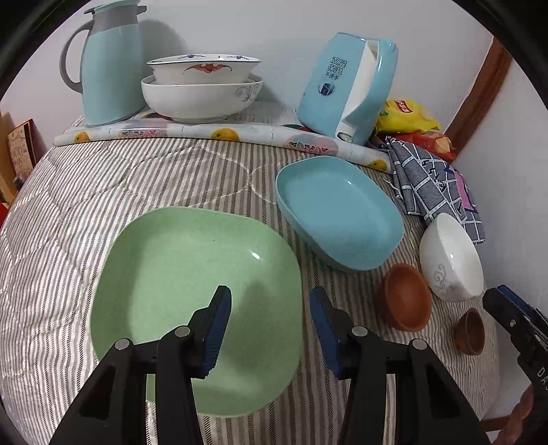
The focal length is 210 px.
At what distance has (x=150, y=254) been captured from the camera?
0.15 meters

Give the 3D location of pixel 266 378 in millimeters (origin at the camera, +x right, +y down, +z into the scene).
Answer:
(-3, 95, 119)

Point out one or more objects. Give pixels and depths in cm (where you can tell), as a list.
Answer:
- blue kettle [349,89]: 24.3 cm
- blue plate [337,214]: 23.4 cm
- green plate [178,284]: 14.8 cm
- small brown bowl [469,330]
- thermos jug [110,65]

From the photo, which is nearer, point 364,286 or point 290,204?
point 364,286

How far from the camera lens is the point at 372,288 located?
7.70 inches

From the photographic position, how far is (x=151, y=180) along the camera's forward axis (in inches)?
8.09

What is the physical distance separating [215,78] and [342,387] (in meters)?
0.36

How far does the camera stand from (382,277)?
205 mm

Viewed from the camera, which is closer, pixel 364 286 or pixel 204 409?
pixel 204 409

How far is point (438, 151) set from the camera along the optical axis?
0.967 feet

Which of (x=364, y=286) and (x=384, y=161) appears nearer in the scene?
(x=364, y=286)

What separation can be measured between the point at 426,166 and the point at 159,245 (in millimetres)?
411

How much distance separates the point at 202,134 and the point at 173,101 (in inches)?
2.48

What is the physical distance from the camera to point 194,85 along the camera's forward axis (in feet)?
0.62

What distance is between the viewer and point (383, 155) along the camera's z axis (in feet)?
0.98

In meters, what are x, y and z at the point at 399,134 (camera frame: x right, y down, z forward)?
(0.278, -0.225, 0.350)

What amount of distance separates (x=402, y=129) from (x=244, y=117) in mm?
320

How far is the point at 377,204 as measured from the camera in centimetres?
24.1
